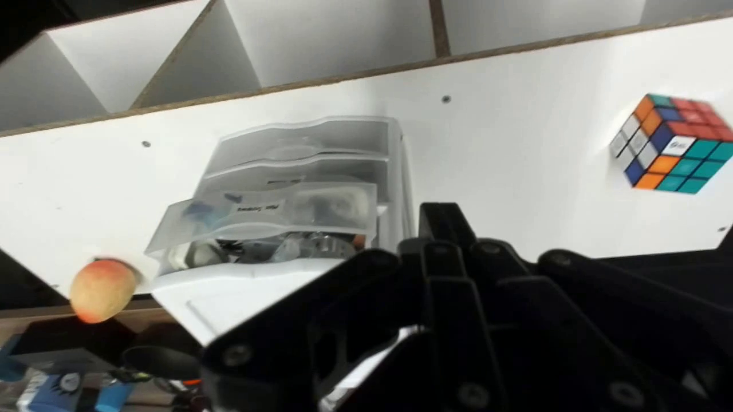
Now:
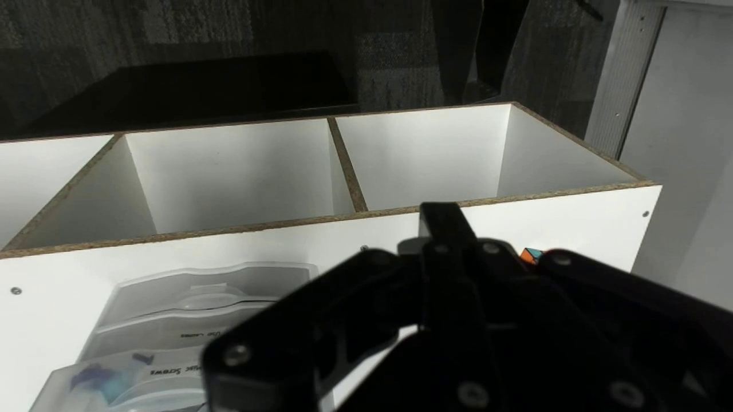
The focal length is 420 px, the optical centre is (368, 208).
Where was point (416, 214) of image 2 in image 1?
[506, 56]
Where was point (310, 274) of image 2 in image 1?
[389, 129]
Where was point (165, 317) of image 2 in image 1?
[256, 165]
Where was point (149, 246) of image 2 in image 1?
[239, 101]
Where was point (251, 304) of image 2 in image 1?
[329, 156]
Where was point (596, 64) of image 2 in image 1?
out of view
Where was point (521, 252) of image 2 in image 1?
[641, 98]
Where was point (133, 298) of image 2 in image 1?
[232, 149]
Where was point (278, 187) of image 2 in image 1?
[372, 41]
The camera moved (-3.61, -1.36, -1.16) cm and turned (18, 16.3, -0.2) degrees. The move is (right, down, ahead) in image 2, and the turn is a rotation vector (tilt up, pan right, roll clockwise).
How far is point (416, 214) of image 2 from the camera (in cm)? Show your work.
In image 1: (506, 56)
Lens distortion: small
With the camera's turn undone = (506, 56) rotated by (-18, -16.3, 0.2) degrees = (377, 199)
Disparity in x = 377 - 416 = -39 px
Pixels from centre = 377 - 368 = 9 px
Depth = (focal length * move right - pixels from centre * move ahead) / disparity = (420 * (-3.61) - 9 * (-1.16)) / (-39) = (-1516.2 - (-10.44)) / (-39) = -1505.76 / (-39) = 38.6 cm
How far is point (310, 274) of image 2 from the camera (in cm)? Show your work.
In image 1: (389, 129)
Lens distortion: small
With the camera's turn undone = (389, 129) rotated by (-18, -16.3, 0.2) degrees = (267, 263)
Disparity in x = 267 - 310 = -43 px
Pixels from centre = 267 - 368 = -101 px
Depth = (focal length * move right - pixels from centre * move ahead) / disparity = (420 * (-3.61) - (-101) * (-1.16)) / (-43) = (-1516.2 - 117.16) / (-43) = -1633.36 / (-43) = 38.0 cm
